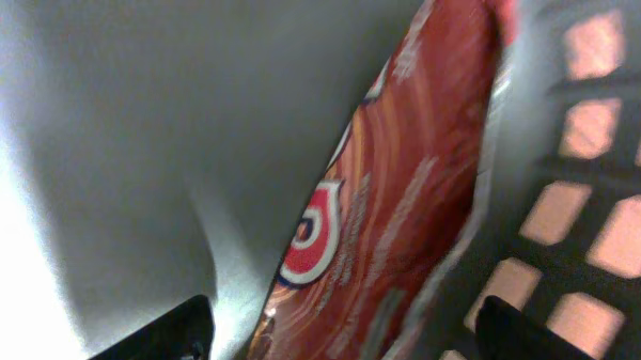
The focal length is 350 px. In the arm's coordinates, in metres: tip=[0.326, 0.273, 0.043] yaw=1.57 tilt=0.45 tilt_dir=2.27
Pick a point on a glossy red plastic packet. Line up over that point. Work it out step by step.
Glossy red plastic packet: pixel (374, 235)
Spot straight below the gripper: (332, 303)
Error right in the picture ≈ 0.013 m
Error up in the picture ≈ 0.020 m
Picture right, in the arm's axes = (cos(yaw), sin(yaw)) = (cos(1.57), sin(1.57)) = (0.001, 1.000)
Picture up, in the arm's axes = (-sin(yaw), cos(yaw)) = (-1.000, 0.001)
Move = error right * picture right + error up * picture up = 0.013 * (0.001, 1.000) + 0.020 * (-1.000, 0.001) = (-0.020, 0.013) m
Goal = tip + move = (0.326, 0.273) + (-0.020, 0.013) = (0.306, 0.286) m
Length of the move = sqrt((-0.020)^2 + 0.013^2) = 0.024 m
Already lined up (within 0.02 m)? 0.024 >= 0.02, so no
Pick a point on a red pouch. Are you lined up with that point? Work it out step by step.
Red pouch: pixel (395, 203)
Spot straight below the gripper: (332, 303)
Error right in the picture ≈ 0.019 m
Error up in the picture ≈ 0.030 m
Picture right, in the arm's axes = (cos(yaw), sin(yaw)) = (cos(1.57), sin(1.57)) = (0.001, 1.000)
Picture up, in the arm's axes = (-sin(yaw), cos(yaw)) = (-1.000, 0.001)
Move = error right * picture right + error up * picture up = 0.019 * (0.001, 1.000) + 0.030 * (-1.000, 0.001) = (-0.030, 0.019) m
Goal = tip + move = (0.326, 0.273) + (-0.030, 0.019) = (0.296, 0.292) m
Length of the move = sqrt((-0.030)^2 + 0.019^2) = 0.036 m
Lined up (within 0.02 m)? 0.036 >= 0.02, so no
